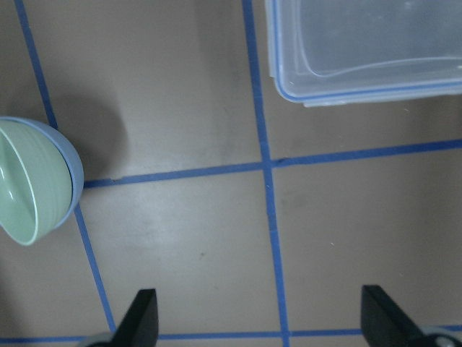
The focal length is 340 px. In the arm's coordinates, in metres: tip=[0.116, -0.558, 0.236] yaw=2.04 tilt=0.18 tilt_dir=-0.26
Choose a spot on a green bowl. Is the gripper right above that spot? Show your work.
Green bowl: pixel (36, 183)
Going straight down, the gripper lands at: (268, 177)
Error right in the picture ≈ -0.209 m
Error up in the picture ≈ 0.019 m
Picture right, in the arm's axes = (cos(yaw), sin(yaw)) = (cos(2.04), sin(2.04)) = (-0.452, 0.892)
Picture up, in the arm's axes = (-sin(yaw), cos(yaw)) = (-0.892, -0.452)
Move = error right · picture right + error up · picture up = -0.209 · (-0.452, 0.892) + 0.019 · (-0.892, -0.452) = (0.078, -0.195) m
New position = tip + move = (0.116, -0.558) + (0.078, -0.195) = (0.194, -0.753) m
Distance to move = √(0.078² + (-0.195)²) = 0.210 m
Lined up (within 0.02 m)? 0.210 ≥ 0.02, so no
